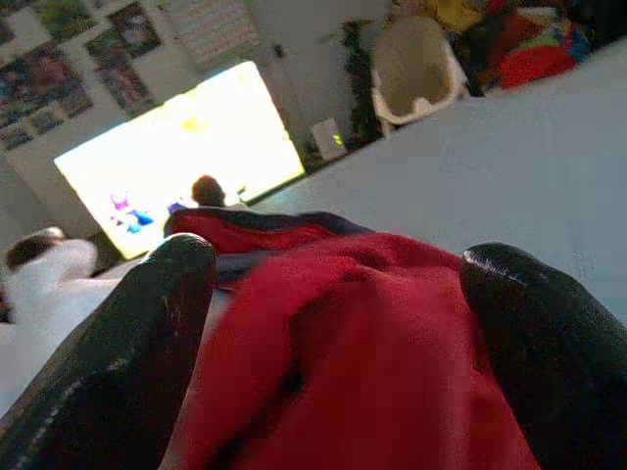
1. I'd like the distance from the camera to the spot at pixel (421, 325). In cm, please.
9.9 cm.
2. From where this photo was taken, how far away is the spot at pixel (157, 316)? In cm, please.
6.6 cm.
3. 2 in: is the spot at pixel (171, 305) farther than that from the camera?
Yes.
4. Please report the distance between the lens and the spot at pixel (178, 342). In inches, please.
2.9 in.
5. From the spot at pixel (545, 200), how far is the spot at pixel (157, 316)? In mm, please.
302 mm.
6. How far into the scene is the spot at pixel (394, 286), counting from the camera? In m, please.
0.111 m.
